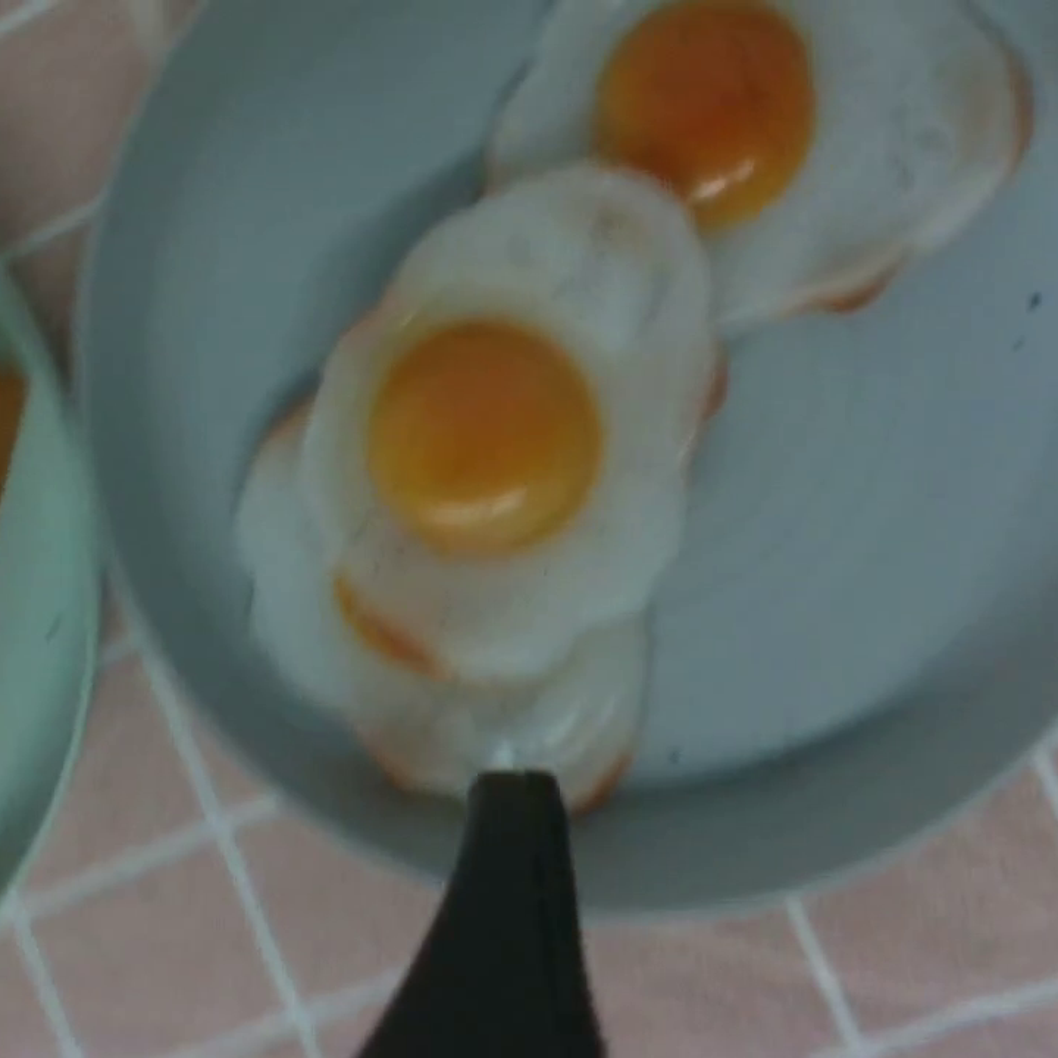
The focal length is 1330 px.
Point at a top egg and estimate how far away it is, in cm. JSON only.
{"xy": [491, 443], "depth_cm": 22.7}
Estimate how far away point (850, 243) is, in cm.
23.0
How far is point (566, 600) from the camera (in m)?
0.230
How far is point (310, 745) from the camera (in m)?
0.247
